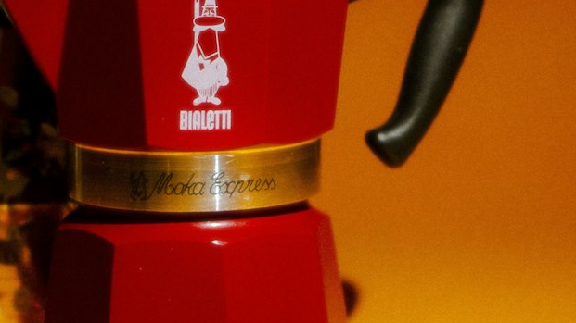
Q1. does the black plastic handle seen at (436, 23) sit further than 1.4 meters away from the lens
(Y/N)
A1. N

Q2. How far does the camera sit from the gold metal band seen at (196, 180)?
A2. 0.597 meters

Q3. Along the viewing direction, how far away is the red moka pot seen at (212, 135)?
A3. 0.594 meters

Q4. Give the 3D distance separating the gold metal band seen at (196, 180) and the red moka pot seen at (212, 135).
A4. 0.013 meters

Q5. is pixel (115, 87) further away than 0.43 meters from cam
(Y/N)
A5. Y

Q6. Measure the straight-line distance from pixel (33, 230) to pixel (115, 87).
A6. 0.077 meters

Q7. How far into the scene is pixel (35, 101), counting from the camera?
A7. 0.661 meters

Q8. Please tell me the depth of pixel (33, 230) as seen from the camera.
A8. 0.659 meters

